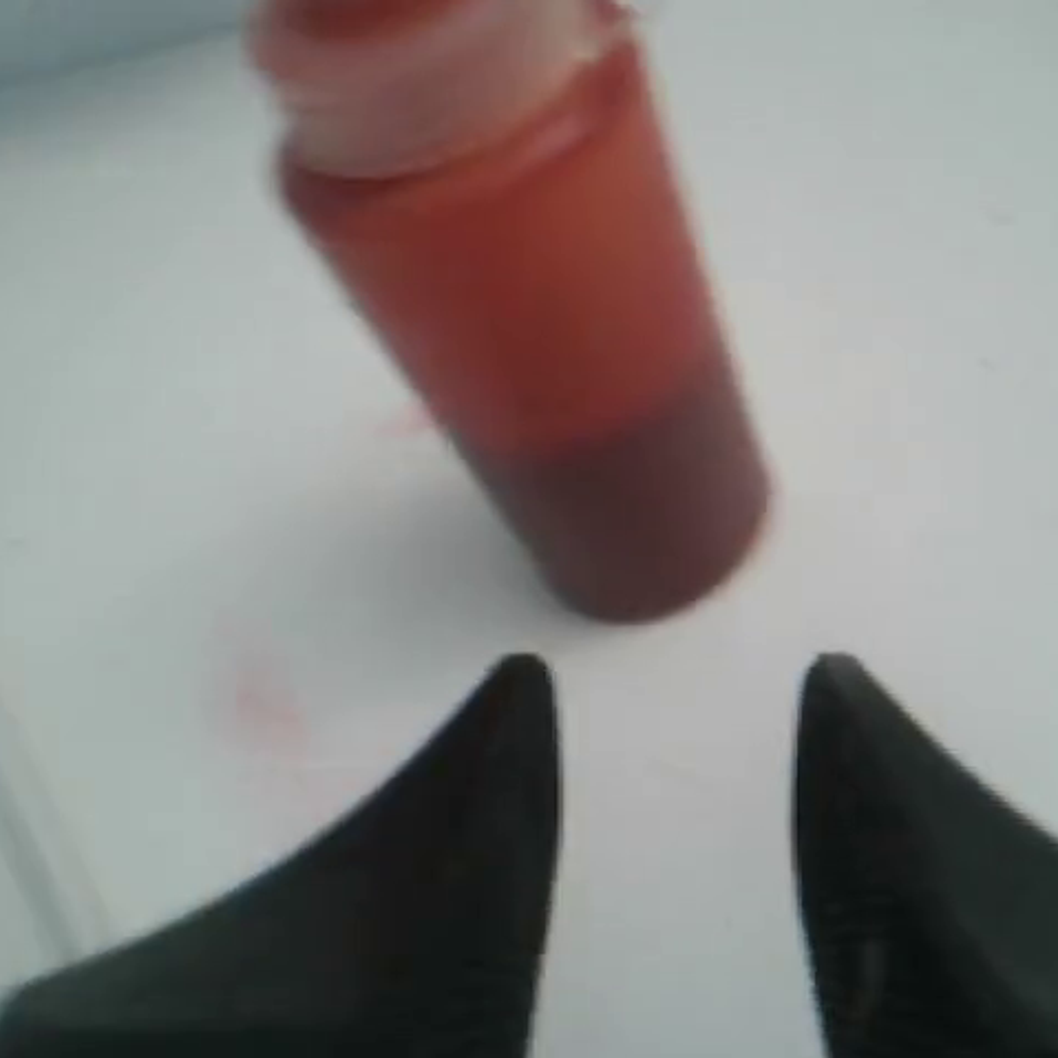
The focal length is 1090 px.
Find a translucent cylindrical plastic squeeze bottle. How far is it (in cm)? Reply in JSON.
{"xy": [480, 177], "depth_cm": 18.2}
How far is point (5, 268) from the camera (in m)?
0.511
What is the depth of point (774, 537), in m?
0.302
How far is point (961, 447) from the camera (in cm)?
30.2
